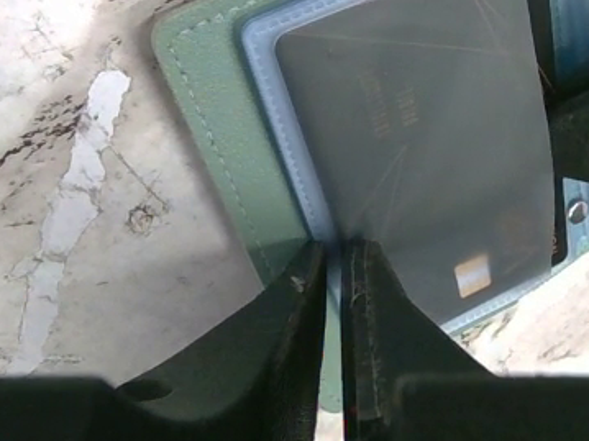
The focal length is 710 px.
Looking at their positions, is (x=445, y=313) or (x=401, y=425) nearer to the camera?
(x=401, y=425)

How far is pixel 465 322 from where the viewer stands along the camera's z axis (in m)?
0.174

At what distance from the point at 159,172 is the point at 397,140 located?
46mm

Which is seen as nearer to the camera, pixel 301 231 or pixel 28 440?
pixel 28 440

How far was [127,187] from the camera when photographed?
13.4 centimetres

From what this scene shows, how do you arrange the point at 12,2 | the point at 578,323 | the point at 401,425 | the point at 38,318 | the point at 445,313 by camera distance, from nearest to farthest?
1. the point at 401,425
2. the point at 12,2
3. the point at 38,318
4. the point at 445,313
5. the point at 578,323

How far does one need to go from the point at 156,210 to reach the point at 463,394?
0.363 ft

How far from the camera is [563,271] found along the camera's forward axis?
0.629 feet

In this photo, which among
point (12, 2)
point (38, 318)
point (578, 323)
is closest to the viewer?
point (12, 2)

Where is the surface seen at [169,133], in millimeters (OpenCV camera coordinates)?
(-22, -16, 132)

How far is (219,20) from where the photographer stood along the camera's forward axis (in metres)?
0.123

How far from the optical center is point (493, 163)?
14.9 cm

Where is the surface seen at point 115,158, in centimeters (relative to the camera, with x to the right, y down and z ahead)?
(-3.1, -1.1, 13.1)

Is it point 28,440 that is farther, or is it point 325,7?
point 325,7

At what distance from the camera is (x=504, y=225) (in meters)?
0.159

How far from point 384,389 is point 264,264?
0.077 metres

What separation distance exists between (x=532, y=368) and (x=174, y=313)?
0.367 feet

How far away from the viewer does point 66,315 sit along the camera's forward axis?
0.142 m

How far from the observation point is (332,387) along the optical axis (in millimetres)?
171

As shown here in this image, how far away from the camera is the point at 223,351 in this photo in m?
0.089

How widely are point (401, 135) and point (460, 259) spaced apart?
3.6cm

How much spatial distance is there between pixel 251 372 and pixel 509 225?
9.6cm

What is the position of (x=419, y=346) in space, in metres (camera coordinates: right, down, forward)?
(0.016, 0.015, 0.088)
